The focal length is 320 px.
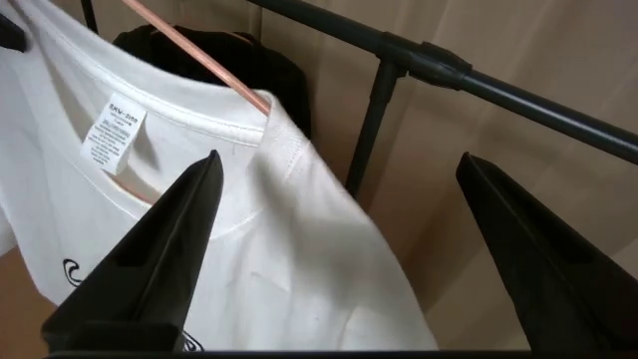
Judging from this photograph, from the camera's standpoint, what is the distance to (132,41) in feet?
1.697

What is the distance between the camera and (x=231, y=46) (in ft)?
1.836

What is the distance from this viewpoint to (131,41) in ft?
1.697
